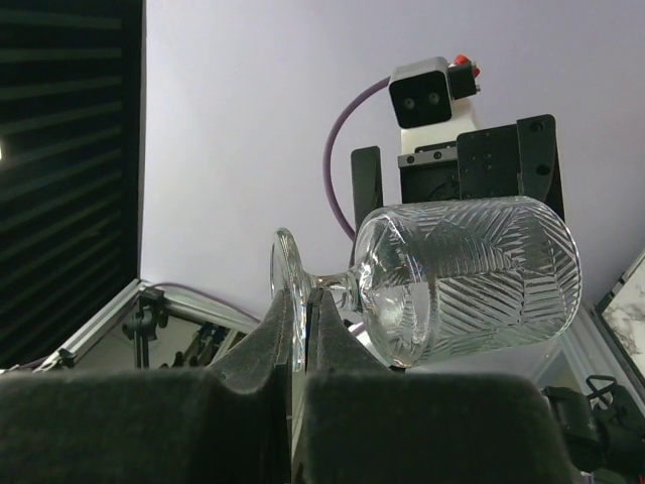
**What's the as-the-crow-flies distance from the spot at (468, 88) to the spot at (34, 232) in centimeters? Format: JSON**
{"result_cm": 240.0}

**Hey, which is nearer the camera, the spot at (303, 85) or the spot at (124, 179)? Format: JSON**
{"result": "spot at (303, 85)"}

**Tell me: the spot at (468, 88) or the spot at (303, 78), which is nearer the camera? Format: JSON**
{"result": "spot at (468, 88)"}

